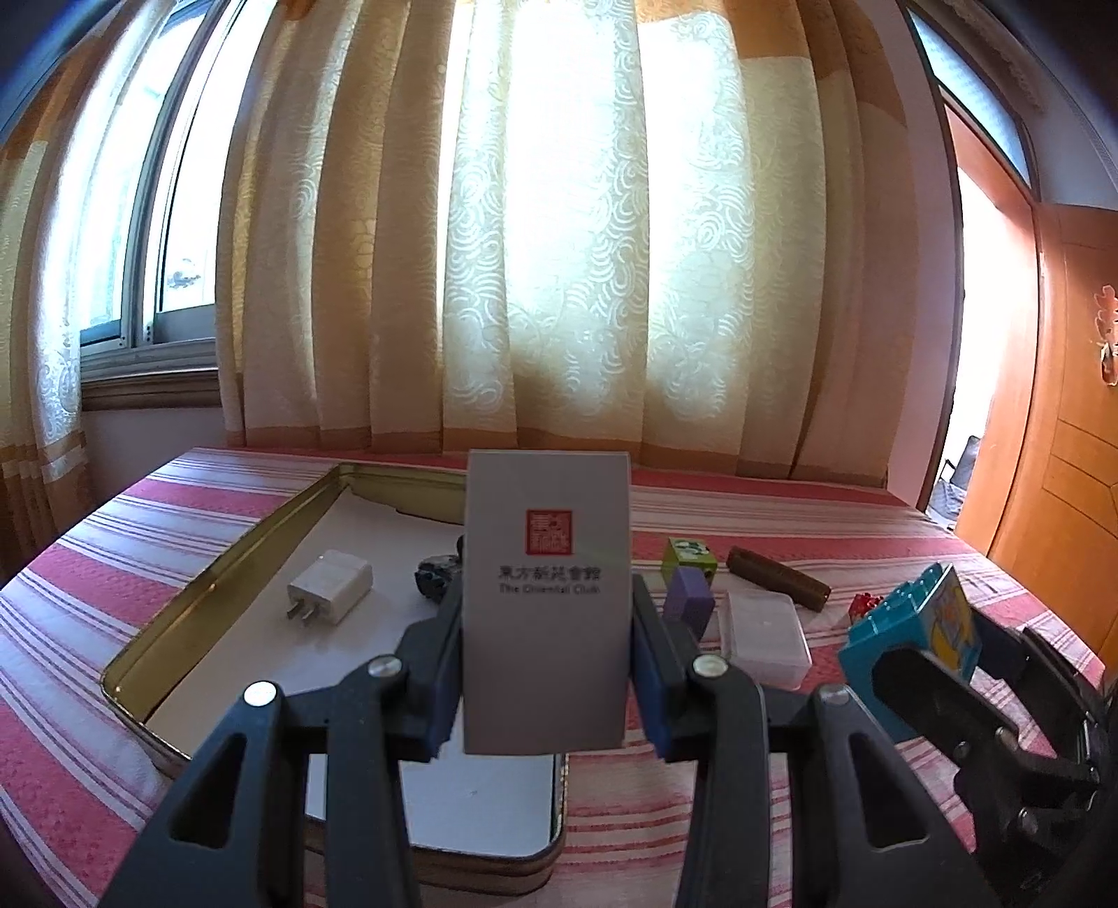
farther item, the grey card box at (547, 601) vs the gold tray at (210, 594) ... The gold tray
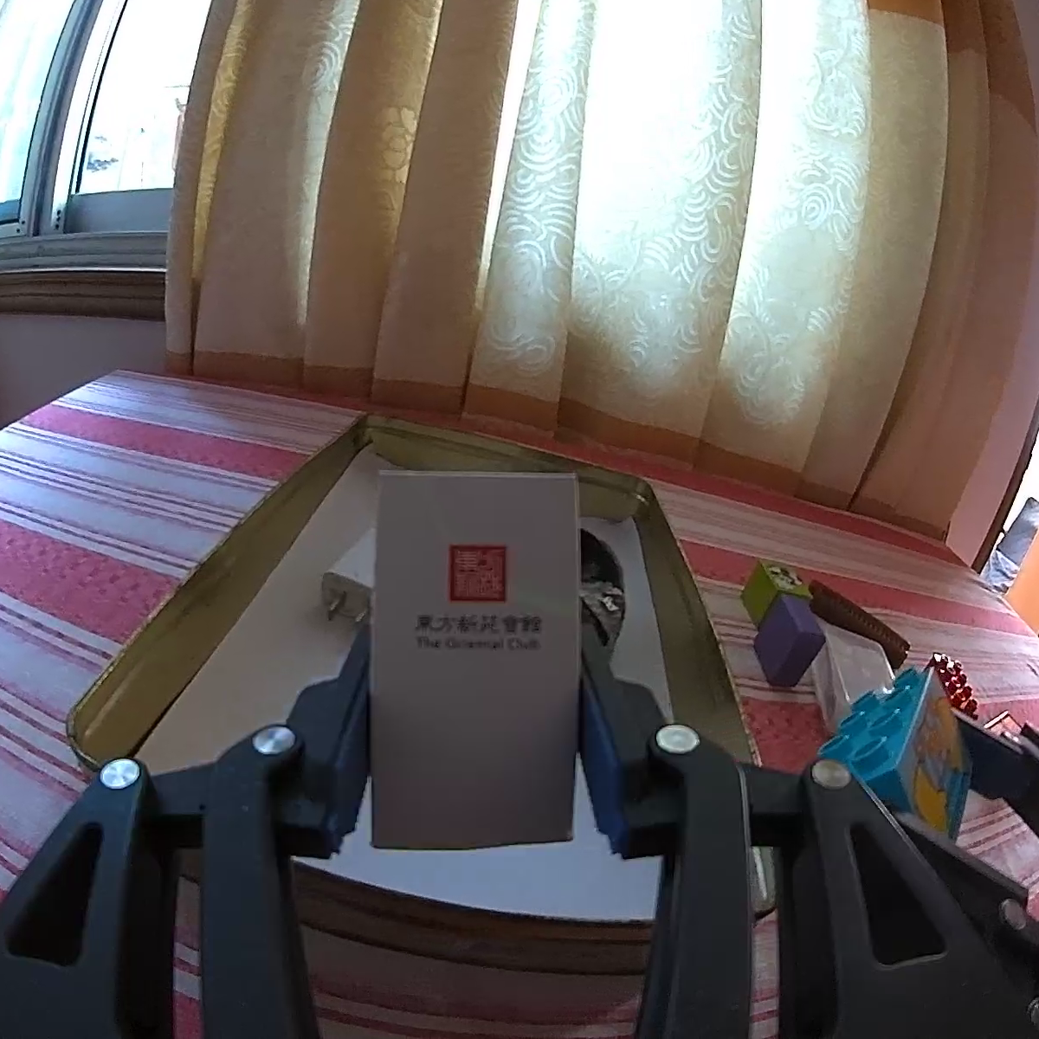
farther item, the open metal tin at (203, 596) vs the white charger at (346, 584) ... The white charger
